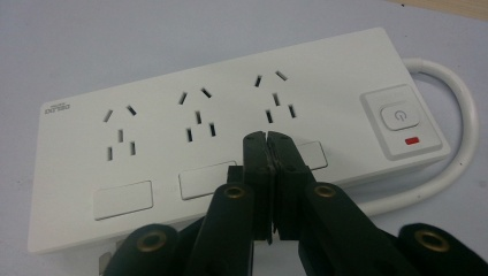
If a pointer landed on the power strip when it was meant for the red indicator, which direction would correct it, right or left?
[A] left
[B] right
[B] right

In a pixel editor, which arrow, right or left, would you hold to drag a marker placed on the red indicator over to the power strip?
[A] right
[B] left
[B] left

